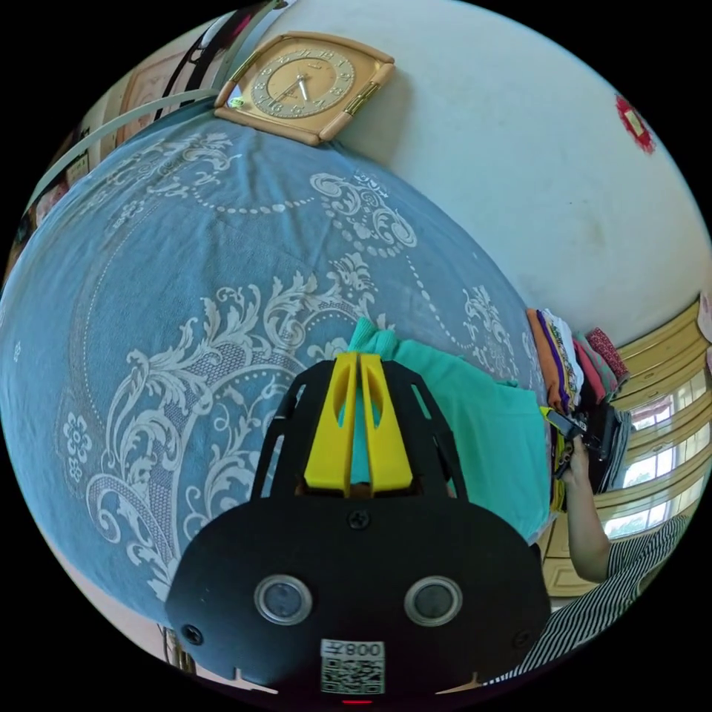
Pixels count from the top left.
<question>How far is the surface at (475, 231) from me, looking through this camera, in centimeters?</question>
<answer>61.7 centimeters</answer>
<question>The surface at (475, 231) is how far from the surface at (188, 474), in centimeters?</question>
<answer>94.8 centimeters</answer>
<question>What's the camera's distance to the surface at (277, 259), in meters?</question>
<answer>0.214 meters</answer>
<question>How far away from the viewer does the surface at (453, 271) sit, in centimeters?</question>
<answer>43.5 centimeters</answer>
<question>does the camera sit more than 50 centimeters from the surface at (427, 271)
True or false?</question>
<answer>false</answer>
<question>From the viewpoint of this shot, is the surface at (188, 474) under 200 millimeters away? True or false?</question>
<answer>true</answer>
